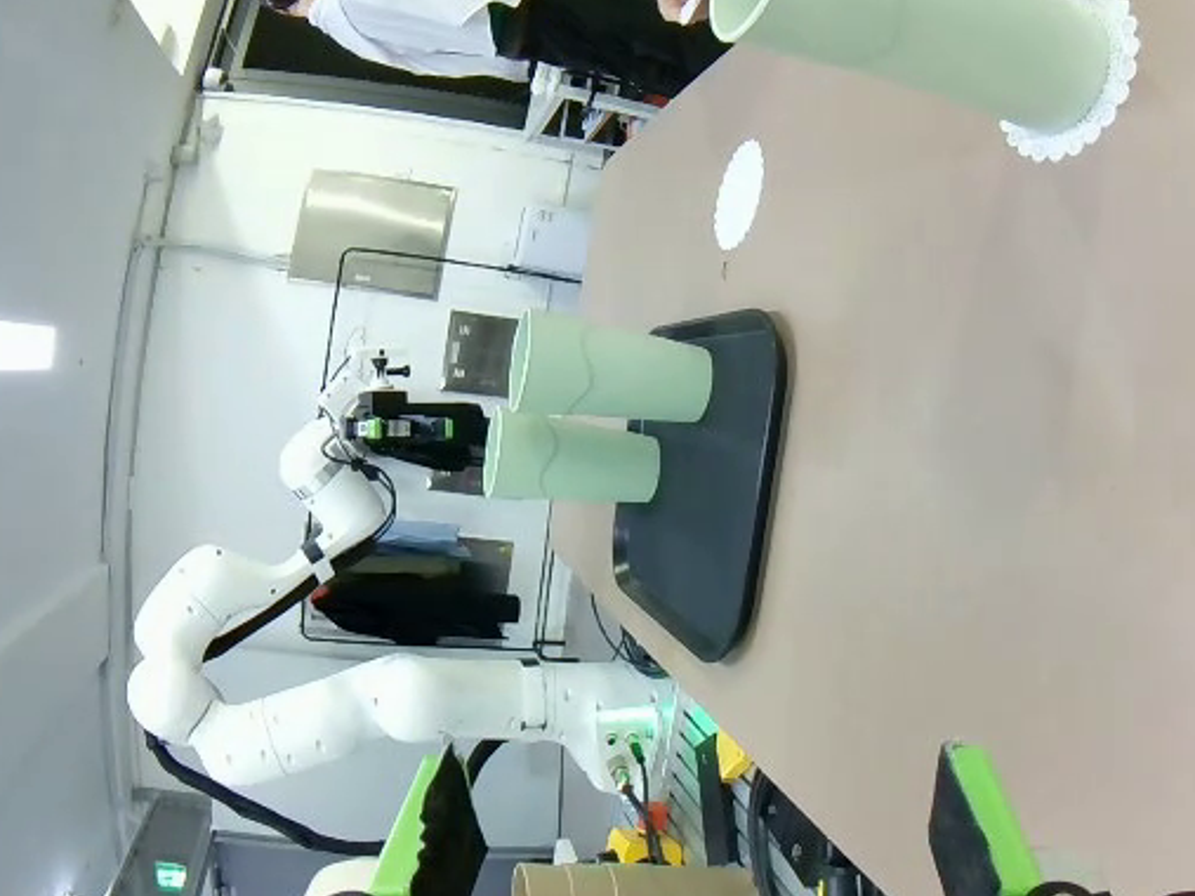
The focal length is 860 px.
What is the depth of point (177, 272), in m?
3.741
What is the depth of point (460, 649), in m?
4.411
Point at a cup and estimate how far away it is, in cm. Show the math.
Location: (552, 460)
Edge pixels: (486, 454), (658, 460)
Apparent span = sqrt((658 - 486)^2 + (460 - 454)^2) = 172 px
Real span ≈ 16.4 cm
Depth = focal length * real span / apparent span = 860 * 16.4 / 172 = 82.0 cm
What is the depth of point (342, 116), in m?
3.849
